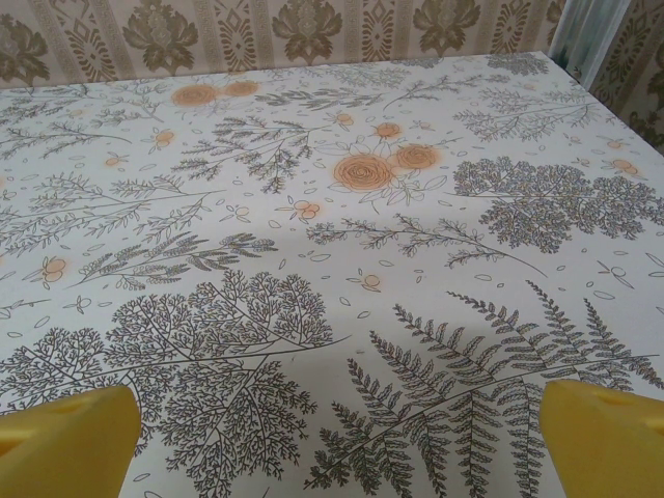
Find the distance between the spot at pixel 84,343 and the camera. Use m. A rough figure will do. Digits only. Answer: 0.19
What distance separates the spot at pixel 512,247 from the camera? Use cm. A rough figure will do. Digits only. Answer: 23
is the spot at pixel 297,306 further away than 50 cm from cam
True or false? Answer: false
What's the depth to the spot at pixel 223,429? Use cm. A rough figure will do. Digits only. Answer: 16
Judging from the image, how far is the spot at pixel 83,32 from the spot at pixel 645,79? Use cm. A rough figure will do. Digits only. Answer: 53
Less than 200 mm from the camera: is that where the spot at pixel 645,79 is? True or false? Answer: false
